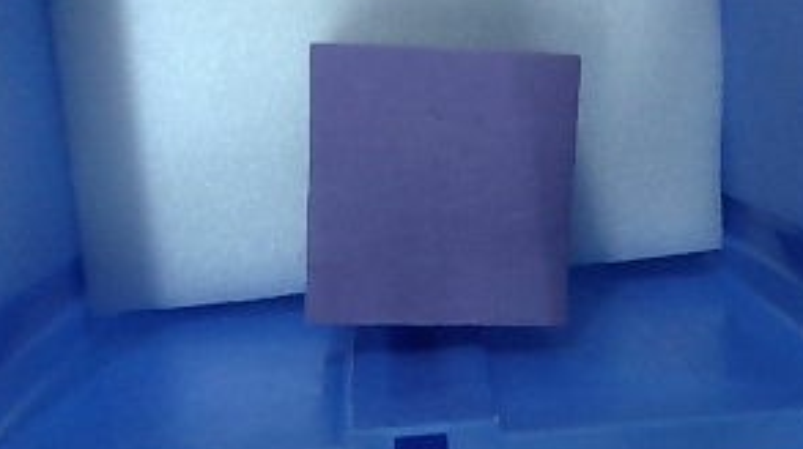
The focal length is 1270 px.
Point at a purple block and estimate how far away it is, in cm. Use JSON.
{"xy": [442, 184], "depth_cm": 27.8}
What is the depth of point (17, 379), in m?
0.285
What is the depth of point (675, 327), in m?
0.303
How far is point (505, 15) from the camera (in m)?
0.331
